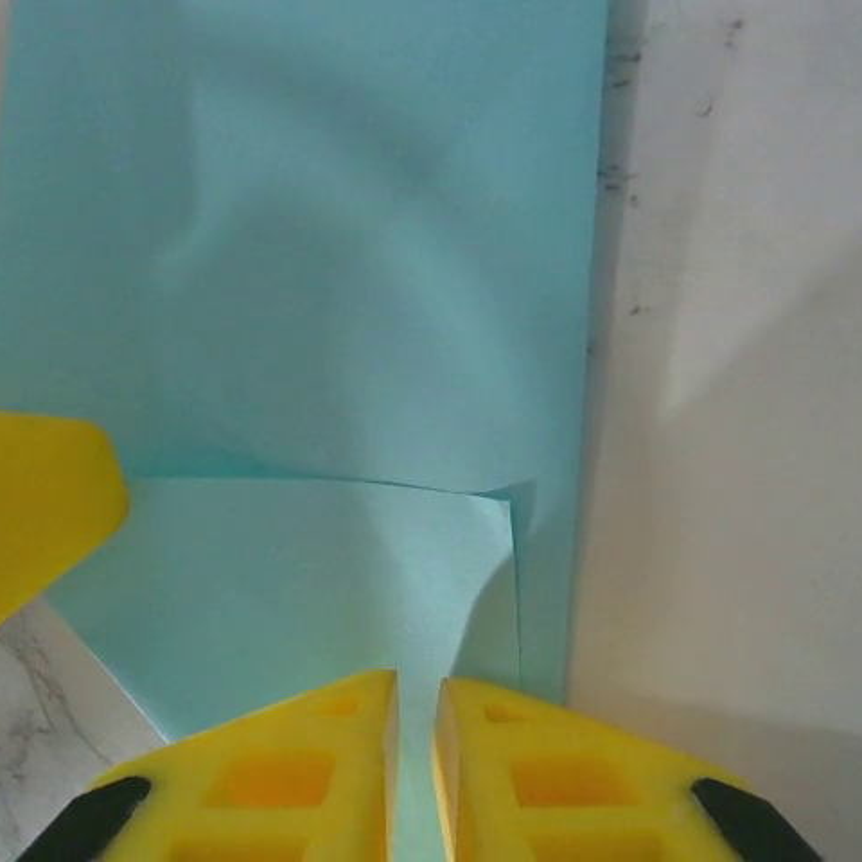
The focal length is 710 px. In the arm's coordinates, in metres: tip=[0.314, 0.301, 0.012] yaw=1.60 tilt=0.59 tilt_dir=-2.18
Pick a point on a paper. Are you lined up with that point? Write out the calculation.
Paper: at (297, 270)
Spot straight below the gripper: (427, 708)
Error right in the image ≈ -0.019 m
Error up in the image ≈ 0.058 m
Image right, in the arm's axes = (cos(yaw), sin(yaw)) = (cos(1.60), sin(1.60)) = (-0.029, 1.000)
Image up, in the arm's axes = (-sin(yaw), cos(yaw)) = (-1.000, -0.029)
Move = error right · image right + error up · image up = -0.019 · (-0.029, 1.000) + 0.058 · (-1.000, -0.029) = (-0.057, -0.021) m
Goal = tip + move = (0.314, 0.301) + (-0.057, -0.021) = (0.257, 0.280) m
Length of the move = √((-0.057)² + (-0.021)²) = 0.061 m
Lined up (within 0.02 m)? 0.061 ≥ 0.02, so no
